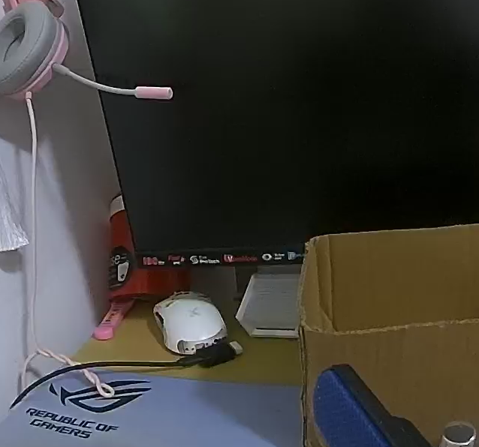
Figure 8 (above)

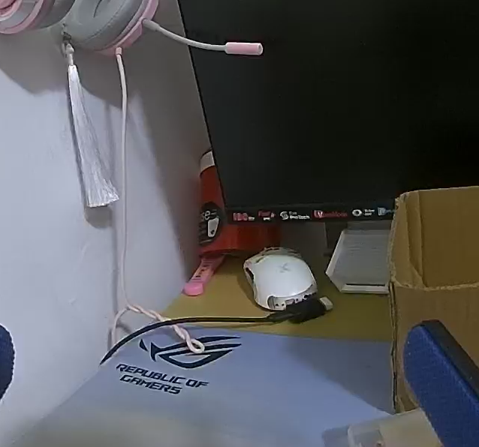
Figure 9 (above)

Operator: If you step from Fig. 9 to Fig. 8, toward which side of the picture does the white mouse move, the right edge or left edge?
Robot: Left edge
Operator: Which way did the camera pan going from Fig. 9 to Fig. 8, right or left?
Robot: Right
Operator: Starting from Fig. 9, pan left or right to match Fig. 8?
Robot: Right
